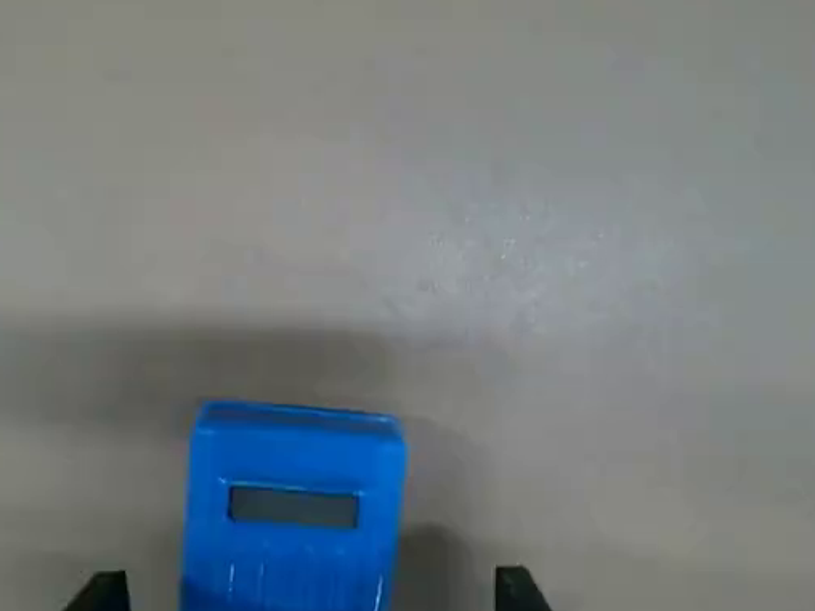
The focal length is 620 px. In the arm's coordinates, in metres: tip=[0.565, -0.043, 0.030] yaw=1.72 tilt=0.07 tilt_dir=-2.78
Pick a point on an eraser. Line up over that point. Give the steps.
Eraser: at (289, 571)
Where the gripper would land: (317, 573)
Error right in the image ~ -0.005 m
Error up in the image ~ 0.004 m
Image right, in the arm's axes = (cos(yaw), sin(yaw)) = (cos(1.72), sin(1.72)) = (-0.149, 0.989)
Image up, in the arm's axes = (-sin(yaw), cos(yaw)) = (-0.989, -0.149)
Move = error right * image right + error up * image up = -0.005 * (-0.149, 0.989) + 0.004 * (-0.989, -0.149) = (-0.003, -0.006) m
Goal = tip + move = (0.565, -0.043) + (-0.003, -0.006) = (0.562, -0.049) m
Distance to move = sqrt((-0.003)**2 + (-0.006)**2) = 0.007 m
Lined up before the move (within 0.02 m)? 0.007 < 0.02, so yes
